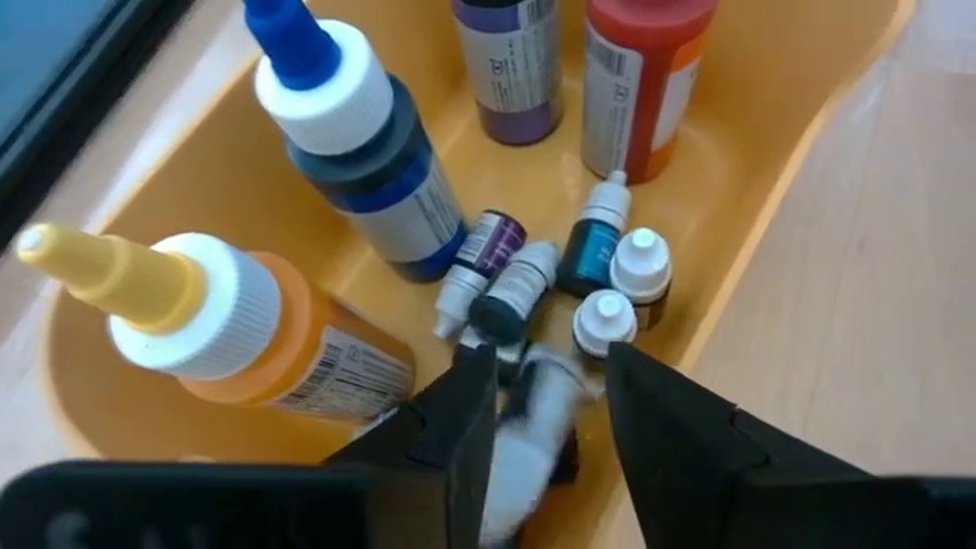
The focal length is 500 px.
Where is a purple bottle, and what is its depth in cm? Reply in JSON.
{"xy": [507, 69], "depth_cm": 16.0}
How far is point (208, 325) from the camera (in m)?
0.09
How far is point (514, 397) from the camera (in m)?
0.14
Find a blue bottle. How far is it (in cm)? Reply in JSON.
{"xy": [368, 153], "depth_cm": 11.9}
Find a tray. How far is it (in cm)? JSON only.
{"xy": [793, 139], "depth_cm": 13.9}
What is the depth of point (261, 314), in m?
0.10
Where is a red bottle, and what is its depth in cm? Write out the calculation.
Pixel: (641, 83)
Endpoints: (585, 89), (690, 92)
Size in pixels = sqrt((690 - 585)^2 + (92 - 89)^2) = 105 px
Actual size ≈ 3.2 cm
Depth = focal length * actual size / size in pixels = 500 * 3.2 / 105 = 15.2 cm
